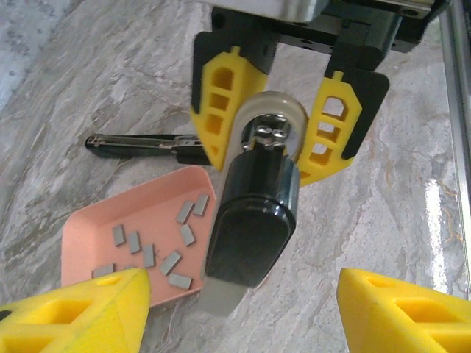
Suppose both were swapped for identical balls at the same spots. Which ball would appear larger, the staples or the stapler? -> the stapler
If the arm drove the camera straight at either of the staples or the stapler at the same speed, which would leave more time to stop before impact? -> the staples
